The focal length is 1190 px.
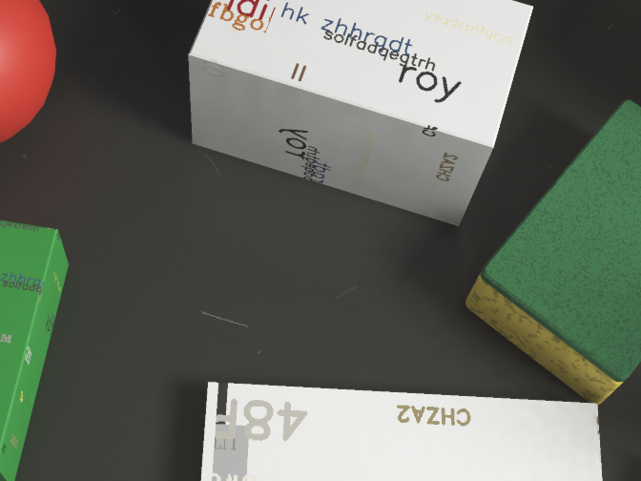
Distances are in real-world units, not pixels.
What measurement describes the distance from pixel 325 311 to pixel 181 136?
10.3 cm

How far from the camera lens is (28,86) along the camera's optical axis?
47.6 centimetres

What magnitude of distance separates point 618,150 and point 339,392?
154mm

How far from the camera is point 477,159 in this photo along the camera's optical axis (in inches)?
18.29

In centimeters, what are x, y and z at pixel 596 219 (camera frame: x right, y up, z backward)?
(11.1, 0.9, -48.3)

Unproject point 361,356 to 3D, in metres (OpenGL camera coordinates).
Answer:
(0.017, -0.048, -0.493)

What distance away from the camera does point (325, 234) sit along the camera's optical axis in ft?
1.685

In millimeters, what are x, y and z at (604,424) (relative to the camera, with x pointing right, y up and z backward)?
(116, -75, -489)

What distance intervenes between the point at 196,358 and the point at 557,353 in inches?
5.74

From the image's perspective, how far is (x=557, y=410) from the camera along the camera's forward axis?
0.475 meters

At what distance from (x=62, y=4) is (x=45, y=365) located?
0.175m

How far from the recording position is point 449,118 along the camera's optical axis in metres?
0.456

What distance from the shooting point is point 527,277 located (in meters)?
0.470

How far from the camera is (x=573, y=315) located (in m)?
0.465

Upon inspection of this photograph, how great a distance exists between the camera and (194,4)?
0.556 metres

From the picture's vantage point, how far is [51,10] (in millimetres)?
549

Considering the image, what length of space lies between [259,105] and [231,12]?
0.038 m

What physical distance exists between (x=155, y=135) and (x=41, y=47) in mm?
70
